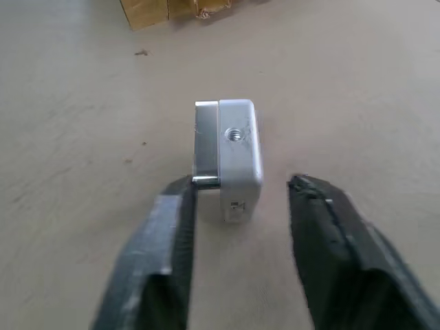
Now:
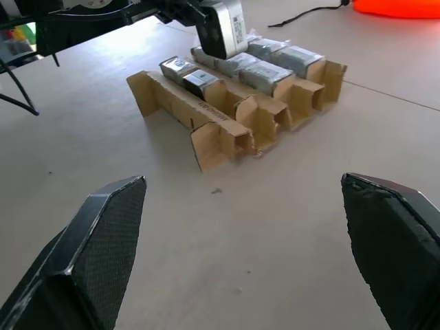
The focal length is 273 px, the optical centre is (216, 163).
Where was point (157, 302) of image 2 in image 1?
[29, 157]
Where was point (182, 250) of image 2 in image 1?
[77, 109]
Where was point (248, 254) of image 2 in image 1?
[150, 125]
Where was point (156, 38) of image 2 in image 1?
out of view
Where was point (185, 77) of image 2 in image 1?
out of view
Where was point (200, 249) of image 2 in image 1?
[97, 111]
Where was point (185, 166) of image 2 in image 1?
[115, 20]
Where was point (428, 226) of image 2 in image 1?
on the gripper
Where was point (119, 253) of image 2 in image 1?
on the gripper
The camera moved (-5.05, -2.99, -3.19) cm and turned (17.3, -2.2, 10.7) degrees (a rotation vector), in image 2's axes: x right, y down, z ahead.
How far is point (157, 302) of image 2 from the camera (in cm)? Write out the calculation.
Same point in image 1: (29, 157)
Lens distortion: small
Without the rotation = (29, 157) rotated by (-17.3, 2.2, -10.7) degrees = (44, 276)
Parallax in x = 44 - 157 = -113 px
Pixels from centre = 44 - 216 = -172 px
Depth = (focal length * move right - pixels from centre * move ahead) / parallax = (273 * (-5.05) - (-172) * (-3.19)) / (-113) = (-1378.65 - 548.68) / (-113) = -1927.33 / (-113) = 17.1 cm
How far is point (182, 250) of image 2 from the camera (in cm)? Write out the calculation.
Same point in image 1: (77, 109)
Lens distortion: small
Without the rotation = (77, 109) rotated by (-17.3, 2.2, -10.7) degrees = (90, 217)
Parallax in x = 90 - 182 = -92 px
Pixels from centre = 90 - 216 = -126 px
Depth = (focal length * move right - pixels from centre * move ahead) / parallax = (273 * (-5.05) - (-126) * (-3.19)) / (-92) = (-1378.65 - 401.94) / (-92) = -1780.59 / (-92) = 19.4 cm
